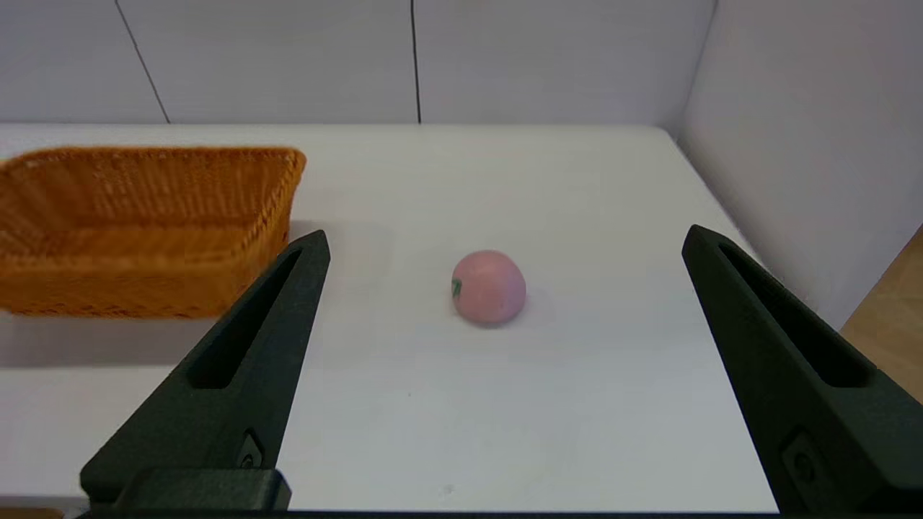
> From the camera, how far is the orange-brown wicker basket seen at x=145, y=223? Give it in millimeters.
Around 486 mm.
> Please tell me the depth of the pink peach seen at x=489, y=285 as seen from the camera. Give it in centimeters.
It's about 34.8 cm away.
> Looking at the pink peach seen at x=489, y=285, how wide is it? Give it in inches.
2.3 in or so.
